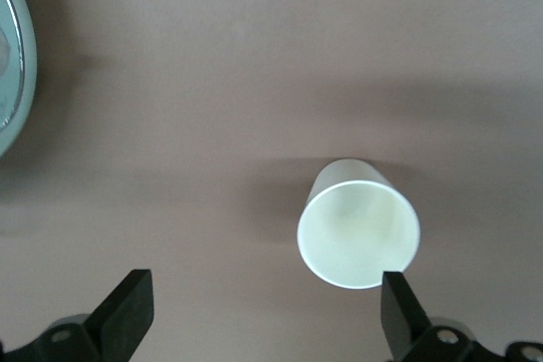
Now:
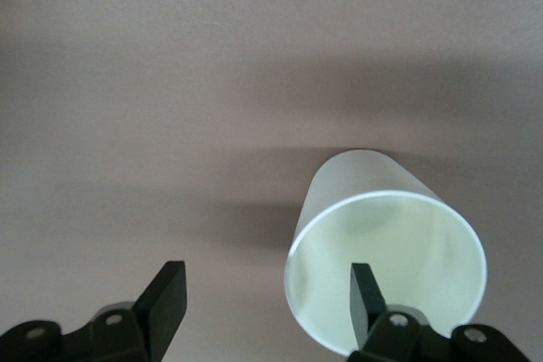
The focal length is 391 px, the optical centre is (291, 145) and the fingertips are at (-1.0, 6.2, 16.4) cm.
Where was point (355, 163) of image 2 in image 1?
[343, 167]
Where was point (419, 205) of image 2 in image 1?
[381, 192]
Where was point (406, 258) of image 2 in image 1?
[377, 232]
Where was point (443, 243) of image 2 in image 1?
[397, 222]
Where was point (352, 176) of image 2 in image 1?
[338, 175]
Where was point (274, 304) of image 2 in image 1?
[285, 267]
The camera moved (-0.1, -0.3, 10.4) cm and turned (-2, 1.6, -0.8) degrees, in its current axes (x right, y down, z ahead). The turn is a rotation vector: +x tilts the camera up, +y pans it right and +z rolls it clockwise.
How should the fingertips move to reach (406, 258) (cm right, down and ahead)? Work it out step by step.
Match in image 1: (377, 232)
Lens distortion: small
With the camera's turn undone = (377, 232) rotated by (2, -1.6, 0.8) degrees = (364, 218)
Parallax in x = 364 − 406 = -42 px
Pixels from centre = 364 − 291 = 73 px
Depth = (focal length × move right − pixels from centre × move ahead) ÷ parallax = (391 × (-0.1) − 73 × 10.4) ÷ (-42) = (-39.1 − 759.2) ÷ (-42) = -798.3 ÷ (-42) = 19.0 cm
Right of the camera = (x − centre x) × depth ÷ focal length = (406 − 291) × 19.0 ÷ 391 = 5.6 cm
Down from the camera = (y − centre y) × depth ÷ focal length = (258 − 145) × 19.0 ÷ 391 = 5.5 cm
Offset = (right, down, depth) − fingertips = (5.6, 5.5, 19.0) − (-1.0, 6.2, 16.4) = (6.6, -0.7, 2.6) cm
If I closed now, would that point be between the fingertips? no
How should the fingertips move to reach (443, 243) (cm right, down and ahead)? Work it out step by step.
Match in image 1: (397, 222)
Lens distortion: small
With the camera's turn undone = (397, 222) rotated by (2, -1.6, 0.8) degrees = (384, 209)
Parallax in x = 384 − 443 = -59 px
Pixels from centre = 384 − 291 = 93 px
Depth = (focal length × move right − pixels from centre × move ahead) ÷ parallax = (391 × (-0.1) − 93 × 10.4) ÷ (-59) = (-39.1 − 967.2) ÷ (-59) = -1006.3 ÷ (-59) = 17.1 cm
Right of the camera = (x − centre x) × depth ÷ focal length = (443 − 291) × 17.1 ÷ 391 = 6.6 cm
Down from the camera = (y − centre y) × depth ÷ focal length = (243 − 145) × 17.1 ÷ 391 = 4.3 cm
Offset = (right, down, depth) − fingertips = (6.6, 4.3, 17.1) − (-1.0, 6.2, 16.4) = (7.6, -1.9, 0.7) cm
If I closed now, would that point be between the fingertips? no
